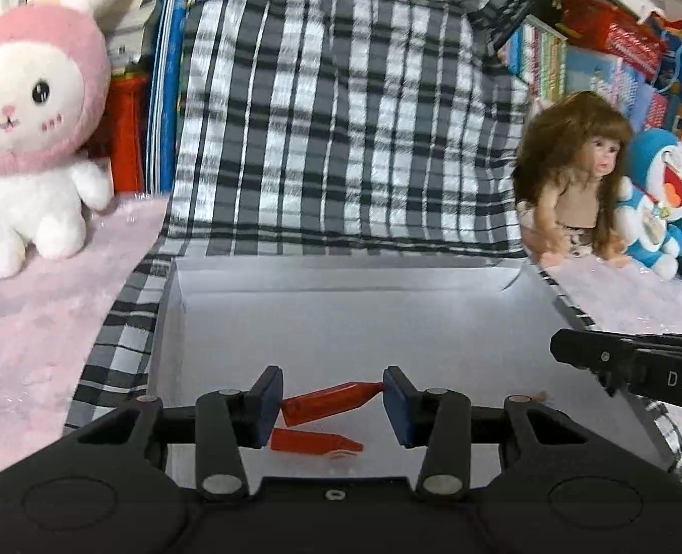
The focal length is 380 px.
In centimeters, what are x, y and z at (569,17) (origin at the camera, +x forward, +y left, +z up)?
(46.3, -41.6, 47.1)

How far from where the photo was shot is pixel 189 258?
0.237 meters

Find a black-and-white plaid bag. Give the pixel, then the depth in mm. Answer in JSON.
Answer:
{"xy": [337, 117], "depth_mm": 351}

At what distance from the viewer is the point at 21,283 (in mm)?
229

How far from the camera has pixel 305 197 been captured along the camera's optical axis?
0.371 metres

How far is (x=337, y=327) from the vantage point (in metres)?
0.252

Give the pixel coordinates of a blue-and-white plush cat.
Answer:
(675, 203)

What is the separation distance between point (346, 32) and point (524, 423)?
1.275 feet

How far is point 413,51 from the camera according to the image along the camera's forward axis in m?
0.355

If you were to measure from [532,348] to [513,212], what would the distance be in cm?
20.3

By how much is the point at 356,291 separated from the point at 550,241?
26.9cm

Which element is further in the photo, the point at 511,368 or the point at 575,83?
the point at 575,83

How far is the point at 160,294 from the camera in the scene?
0.249m

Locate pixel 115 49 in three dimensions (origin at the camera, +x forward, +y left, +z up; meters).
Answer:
(0.262, 0.214, 0.220)

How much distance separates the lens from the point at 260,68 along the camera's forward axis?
31.9 cm

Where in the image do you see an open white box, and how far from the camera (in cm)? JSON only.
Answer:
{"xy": [337, 280], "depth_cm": 27.7}

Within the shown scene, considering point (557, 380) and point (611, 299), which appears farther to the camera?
point (611, 299)

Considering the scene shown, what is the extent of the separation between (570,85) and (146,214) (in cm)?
63.5

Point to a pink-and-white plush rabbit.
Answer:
(24,133)

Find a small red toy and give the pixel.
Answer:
[331,399]

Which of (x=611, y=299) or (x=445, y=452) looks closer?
(x=445, y=452)

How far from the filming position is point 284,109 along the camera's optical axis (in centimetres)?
33.6
